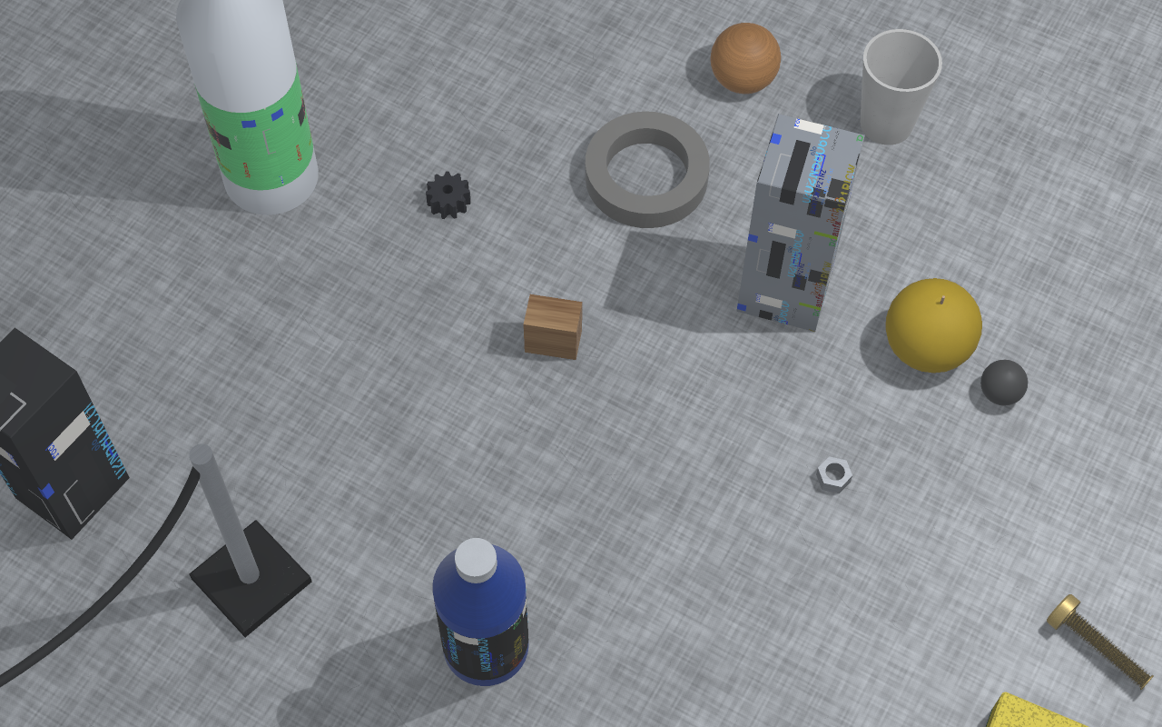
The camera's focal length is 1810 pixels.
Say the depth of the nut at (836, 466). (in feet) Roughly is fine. 5 ft
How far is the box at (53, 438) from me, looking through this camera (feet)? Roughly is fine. 5 ft
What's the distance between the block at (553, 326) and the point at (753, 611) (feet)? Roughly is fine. 1 ft
